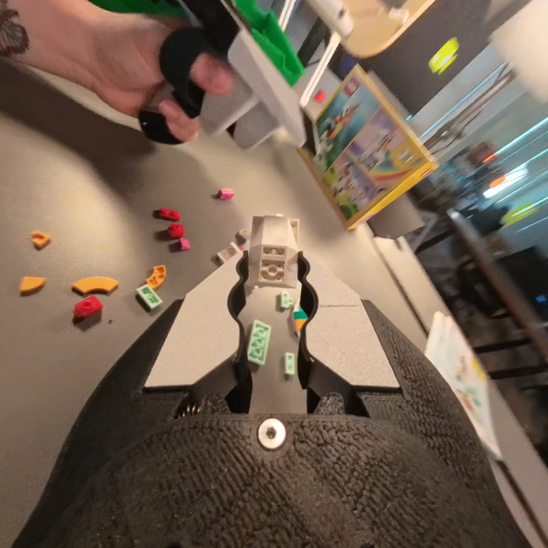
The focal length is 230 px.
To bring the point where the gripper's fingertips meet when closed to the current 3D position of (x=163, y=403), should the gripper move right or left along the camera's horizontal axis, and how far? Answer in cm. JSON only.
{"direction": "left", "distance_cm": 2.8}

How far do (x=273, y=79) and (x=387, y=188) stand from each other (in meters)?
0.26

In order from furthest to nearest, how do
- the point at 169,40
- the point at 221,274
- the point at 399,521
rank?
the point at 169,40 > the point at 221,274 > the point at 399,521

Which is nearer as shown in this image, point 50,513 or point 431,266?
point 50,513

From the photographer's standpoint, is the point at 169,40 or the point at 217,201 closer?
the point at 169,40

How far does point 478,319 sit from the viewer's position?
322.8 cm

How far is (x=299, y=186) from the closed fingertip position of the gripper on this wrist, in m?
0.25

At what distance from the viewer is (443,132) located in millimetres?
571

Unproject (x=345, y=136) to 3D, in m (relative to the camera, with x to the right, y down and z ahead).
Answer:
(0.114, -0.219, 0.366)

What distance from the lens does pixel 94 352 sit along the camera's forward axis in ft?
0.41

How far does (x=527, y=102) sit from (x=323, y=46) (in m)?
4.46

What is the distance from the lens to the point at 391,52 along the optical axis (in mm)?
1391

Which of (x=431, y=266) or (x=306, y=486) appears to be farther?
(x=431, y=266)

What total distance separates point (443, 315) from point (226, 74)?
512 mm

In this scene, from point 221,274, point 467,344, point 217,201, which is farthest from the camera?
point 467,344

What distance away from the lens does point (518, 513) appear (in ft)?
0.92

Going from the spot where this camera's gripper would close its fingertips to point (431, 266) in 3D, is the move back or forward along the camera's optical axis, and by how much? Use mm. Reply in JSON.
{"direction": "forward", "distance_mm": 3036}

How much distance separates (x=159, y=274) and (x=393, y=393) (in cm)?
15.5

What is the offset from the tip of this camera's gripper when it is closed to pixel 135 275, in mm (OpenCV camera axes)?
(-95, 14, 4)

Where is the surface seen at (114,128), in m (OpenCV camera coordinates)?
(-0.144, -0.131, 0.207)

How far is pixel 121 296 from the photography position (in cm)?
14.6

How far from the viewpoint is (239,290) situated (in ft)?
0.35

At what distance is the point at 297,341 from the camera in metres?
0.21

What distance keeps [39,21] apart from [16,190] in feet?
0.39

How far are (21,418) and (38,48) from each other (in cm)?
23.9

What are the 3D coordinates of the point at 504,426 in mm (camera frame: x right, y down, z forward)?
(378, 251, 378)

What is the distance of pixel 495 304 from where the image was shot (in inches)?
86.85
